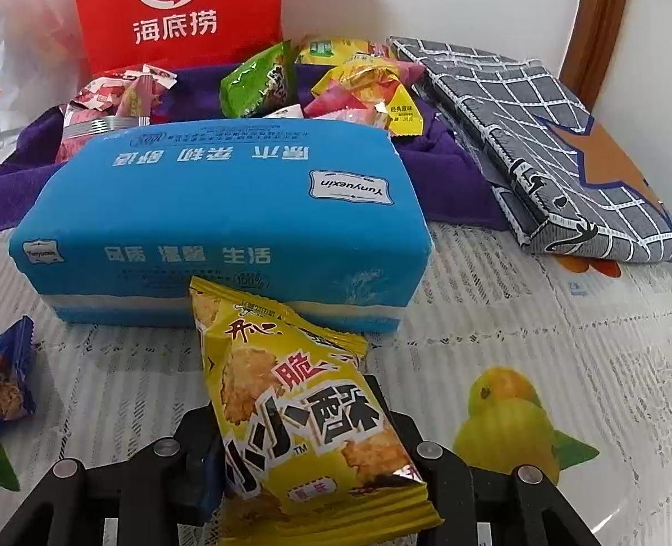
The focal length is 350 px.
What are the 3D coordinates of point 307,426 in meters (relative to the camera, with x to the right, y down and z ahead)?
(-0.005, 0.031, 0.066)

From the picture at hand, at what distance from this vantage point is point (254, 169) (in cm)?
11.2

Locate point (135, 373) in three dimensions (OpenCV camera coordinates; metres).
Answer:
(-0.079, 0.040, 0.117)

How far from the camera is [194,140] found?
0.123m

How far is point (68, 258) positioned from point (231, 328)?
0.068m

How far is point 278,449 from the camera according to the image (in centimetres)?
6.5

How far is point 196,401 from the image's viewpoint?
0.113m

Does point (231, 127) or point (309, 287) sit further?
point (231, 127)

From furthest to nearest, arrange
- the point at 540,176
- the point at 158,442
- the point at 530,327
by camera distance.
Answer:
the point at 540,176, the point at 530,327, the point at 158,442

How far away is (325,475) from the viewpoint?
59 millimetres

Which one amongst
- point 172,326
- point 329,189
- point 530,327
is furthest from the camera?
point 530,327

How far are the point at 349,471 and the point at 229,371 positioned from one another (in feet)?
0.123

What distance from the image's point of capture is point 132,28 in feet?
0.827

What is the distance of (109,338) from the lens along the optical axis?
0.409 feet

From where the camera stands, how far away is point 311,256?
10.2cm

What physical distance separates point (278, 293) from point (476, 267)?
0.387 feet

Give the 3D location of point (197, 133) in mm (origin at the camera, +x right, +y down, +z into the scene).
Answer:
(-56, -59, 128)

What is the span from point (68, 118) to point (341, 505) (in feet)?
0.844

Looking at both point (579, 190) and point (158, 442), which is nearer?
point (158, 442)

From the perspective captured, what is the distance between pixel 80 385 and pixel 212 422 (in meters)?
0.076

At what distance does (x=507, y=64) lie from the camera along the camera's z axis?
0.352 m

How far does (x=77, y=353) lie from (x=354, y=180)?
0.135 meters
